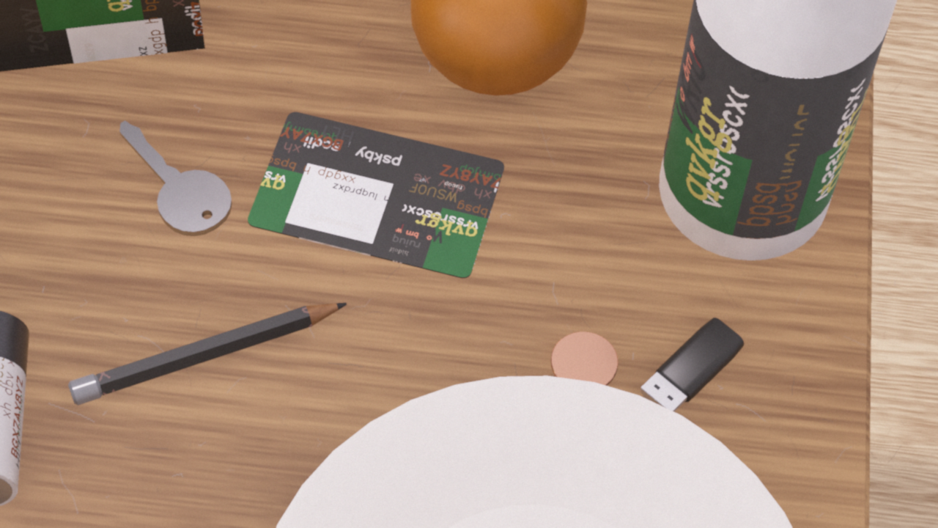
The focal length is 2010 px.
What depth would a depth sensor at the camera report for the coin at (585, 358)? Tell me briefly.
Estimated at 28.2 inches.

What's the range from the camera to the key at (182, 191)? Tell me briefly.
Somewhere near 29.4 inches.

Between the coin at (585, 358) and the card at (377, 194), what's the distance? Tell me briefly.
Roughly 4.0 inches.

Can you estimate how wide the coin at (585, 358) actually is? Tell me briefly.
The coin at (585, 358): about 0.9 inches.

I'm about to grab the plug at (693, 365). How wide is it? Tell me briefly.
Maybe 0.6 inches.

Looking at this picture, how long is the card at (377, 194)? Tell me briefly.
Best guess, 3.4 inches.

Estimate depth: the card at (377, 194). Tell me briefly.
About 29.6 inches from the camera.

